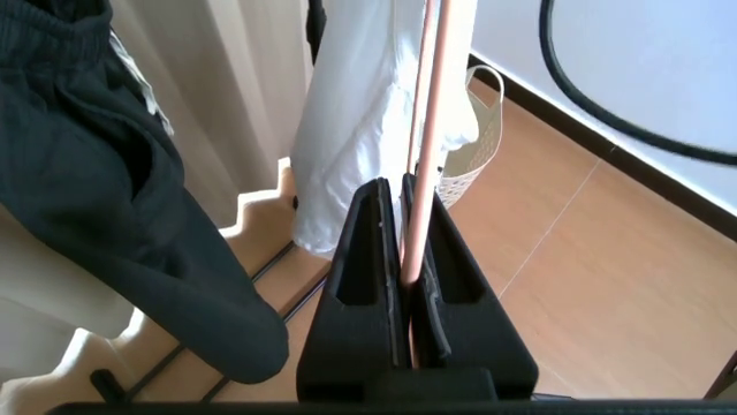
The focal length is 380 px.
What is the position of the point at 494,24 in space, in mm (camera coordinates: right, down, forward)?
(508, -717, 1463)

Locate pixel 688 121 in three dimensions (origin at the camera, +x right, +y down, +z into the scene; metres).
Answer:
(1.019, -0.271, 1.171)

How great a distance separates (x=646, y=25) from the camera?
1.097m

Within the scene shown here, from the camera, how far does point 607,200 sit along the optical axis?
54.18 inches

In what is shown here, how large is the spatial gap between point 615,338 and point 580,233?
0.355 m

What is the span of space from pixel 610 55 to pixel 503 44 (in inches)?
15.77

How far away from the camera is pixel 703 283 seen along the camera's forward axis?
121.2 cm

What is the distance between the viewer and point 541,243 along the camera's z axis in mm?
1280

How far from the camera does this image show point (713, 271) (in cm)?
123.2

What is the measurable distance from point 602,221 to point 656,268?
216 millimetres

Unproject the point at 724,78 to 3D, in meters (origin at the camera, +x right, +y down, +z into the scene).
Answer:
(1.008, -0.360, 1.043)

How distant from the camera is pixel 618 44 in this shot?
118.1 centimetres

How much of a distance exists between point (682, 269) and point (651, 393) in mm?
446

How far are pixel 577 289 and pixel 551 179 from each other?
0.437 meters

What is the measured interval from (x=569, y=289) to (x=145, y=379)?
4.223 ft

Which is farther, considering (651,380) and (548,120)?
(548,120)

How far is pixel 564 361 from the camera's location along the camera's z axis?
3.559 ft

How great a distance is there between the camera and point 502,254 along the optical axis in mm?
1260

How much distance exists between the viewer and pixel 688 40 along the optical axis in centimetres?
104.9

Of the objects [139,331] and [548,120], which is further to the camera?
[548,120]
